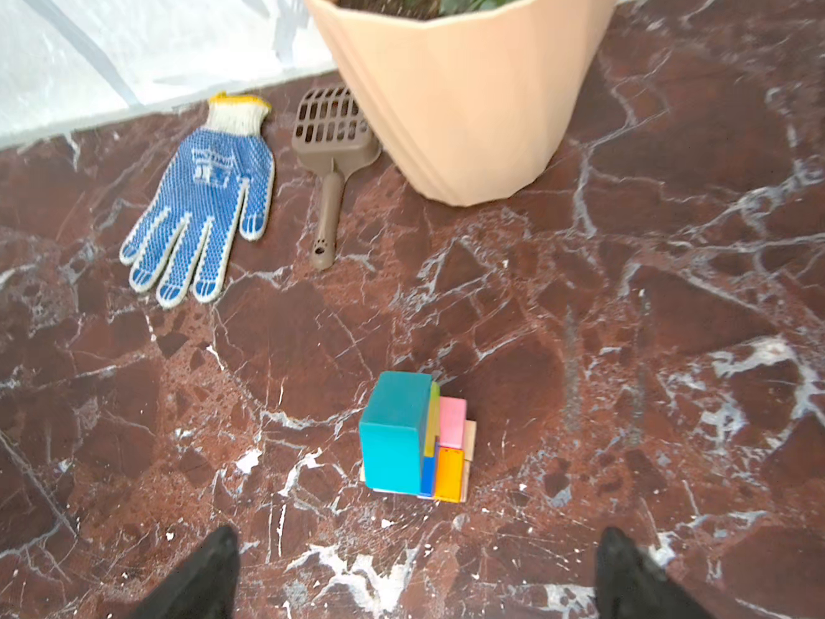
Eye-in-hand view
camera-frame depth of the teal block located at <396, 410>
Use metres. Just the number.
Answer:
0.214
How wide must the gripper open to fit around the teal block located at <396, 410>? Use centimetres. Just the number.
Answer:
3.3
